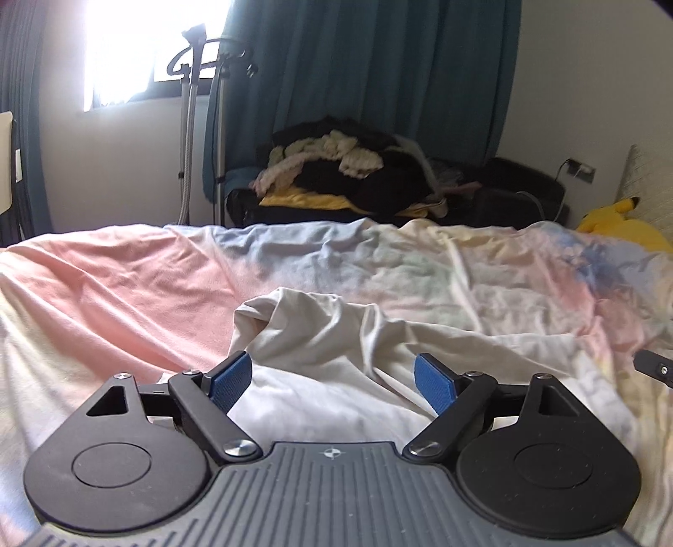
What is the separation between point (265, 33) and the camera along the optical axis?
1.03m

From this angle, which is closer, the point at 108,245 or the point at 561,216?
the point at 108,245

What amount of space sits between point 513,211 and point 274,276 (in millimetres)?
1078

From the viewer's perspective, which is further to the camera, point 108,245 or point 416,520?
point 108,245

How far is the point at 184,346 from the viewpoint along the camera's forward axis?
255 mm

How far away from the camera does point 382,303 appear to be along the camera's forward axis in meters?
0.38

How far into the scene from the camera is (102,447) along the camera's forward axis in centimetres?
5.0

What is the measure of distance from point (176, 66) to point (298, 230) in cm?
109.1

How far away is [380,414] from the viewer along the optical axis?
18.1 centimetres

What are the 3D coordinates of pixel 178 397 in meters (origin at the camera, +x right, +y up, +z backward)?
(-0.046, -0.034, -0.081)

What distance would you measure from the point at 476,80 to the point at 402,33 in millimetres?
553

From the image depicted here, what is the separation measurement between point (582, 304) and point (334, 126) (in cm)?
121.7

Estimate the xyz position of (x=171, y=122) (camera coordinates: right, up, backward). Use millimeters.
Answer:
(-732, 726, -1158)

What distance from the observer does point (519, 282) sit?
19.08 inches

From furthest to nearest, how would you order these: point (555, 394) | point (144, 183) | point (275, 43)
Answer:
1. point (144, 183)
2. point (275, 43)
3. point (555, 394)

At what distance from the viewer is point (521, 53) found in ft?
4.26

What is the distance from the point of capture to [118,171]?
1183 mm

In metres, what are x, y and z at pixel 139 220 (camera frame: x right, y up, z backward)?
(-0.960, 0.308, -1.332)

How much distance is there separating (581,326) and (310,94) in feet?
4.61

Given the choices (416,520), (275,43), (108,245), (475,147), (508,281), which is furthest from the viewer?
(475,147)

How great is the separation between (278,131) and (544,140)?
144.4 cm

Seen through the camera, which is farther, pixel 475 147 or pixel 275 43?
pixel 475 147

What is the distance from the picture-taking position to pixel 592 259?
1.697ft
